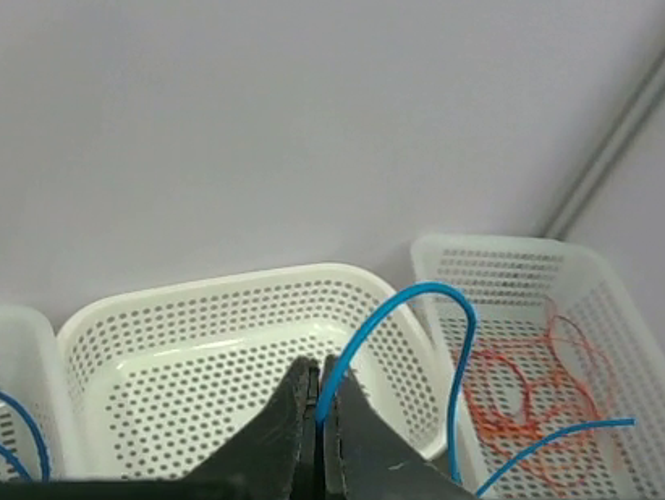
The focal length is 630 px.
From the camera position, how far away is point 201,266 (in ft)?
2.053

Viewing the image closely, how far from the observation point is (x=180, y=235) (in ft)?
1.909

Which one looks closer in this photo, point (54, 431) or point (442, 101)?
point (54, 431)

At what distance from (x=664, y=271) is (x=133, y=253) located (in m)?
0.570

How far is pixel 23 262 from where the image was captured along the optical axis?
0.525 meters

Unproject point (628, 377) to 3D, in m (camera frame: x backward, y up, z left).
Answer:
(-0.713, -0.145, -0.336)

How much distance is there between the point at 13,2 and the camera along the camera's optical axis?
379mm

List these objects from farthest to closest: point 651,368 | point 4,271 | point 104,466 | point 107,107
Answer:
1. point 651,368
2. point 104,466
3. point 4,271
4. point 107,107

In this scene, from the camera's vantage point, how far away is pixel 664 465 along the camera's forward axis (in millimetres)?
647

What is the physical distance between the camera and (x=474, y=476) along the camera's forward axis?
0.537 m

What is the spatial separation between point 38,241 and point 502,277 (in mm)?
534

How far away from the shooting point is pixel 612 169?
751mm

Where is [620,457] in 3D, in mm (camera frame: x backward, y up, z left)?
(-691, -230, -320)

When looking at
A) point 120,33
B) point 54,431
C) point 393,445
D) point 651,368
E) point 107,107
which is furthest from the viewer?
point 651,368

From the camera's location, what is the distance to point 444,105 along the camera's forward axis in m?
0.601

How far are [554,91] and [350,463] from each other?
0.638m

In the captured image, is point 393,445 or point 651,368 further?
point 651,368

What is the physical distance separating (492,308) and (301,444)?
755mm

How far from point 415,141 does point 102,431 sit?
40.7 centimetres

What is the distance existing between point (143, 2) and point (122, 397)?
1.232 feet

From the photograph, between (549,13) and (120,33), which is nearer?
(120,33)

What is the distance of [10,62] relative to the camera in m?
0.403

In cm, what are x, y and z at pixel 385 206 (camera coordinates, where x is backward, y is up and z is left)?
(-67.6, 4.5, -5.6)
